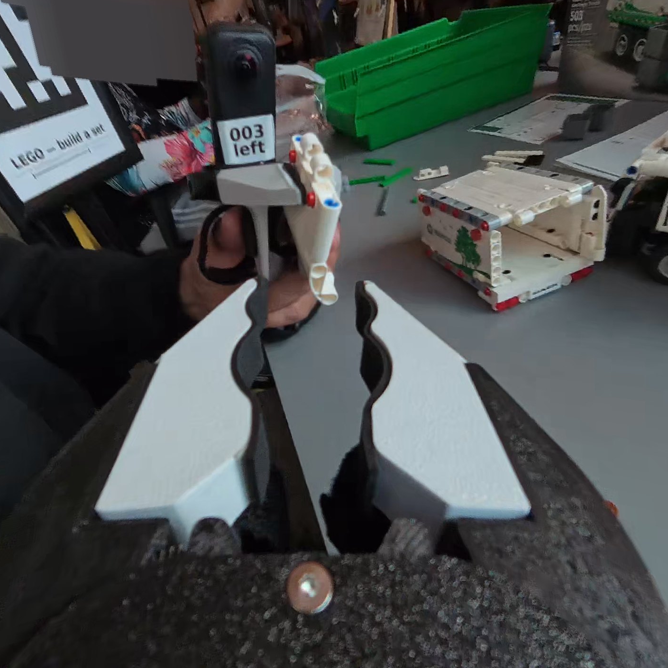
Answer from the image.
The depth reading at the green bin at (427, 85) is 517 millimeters.
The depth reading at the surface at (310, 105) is 568 millimeters.
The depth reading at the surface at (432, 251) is 322 millimeters.
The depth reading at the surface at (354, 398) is 242 millimeters.
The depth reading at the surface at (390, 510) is 74 millimeters.
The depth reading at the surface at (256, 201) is 161 millimeters.
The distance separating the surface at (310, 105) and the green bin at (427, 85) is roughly 171 millimeters.
